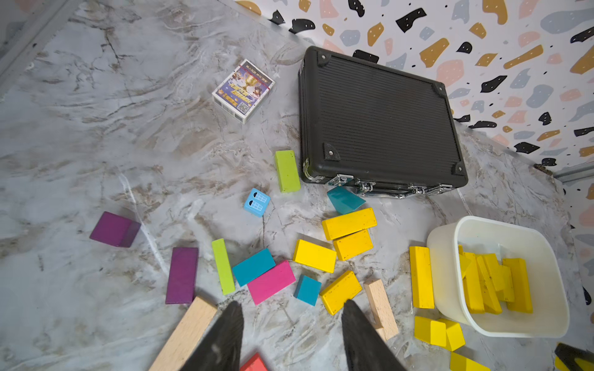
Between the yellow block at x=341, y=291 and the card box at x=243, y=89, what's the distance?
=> 321 mm
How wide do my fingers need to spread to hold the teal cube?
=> 32 mm
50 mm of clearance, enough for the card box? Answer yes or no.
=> no
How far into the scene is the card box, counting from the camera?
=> 328 mm
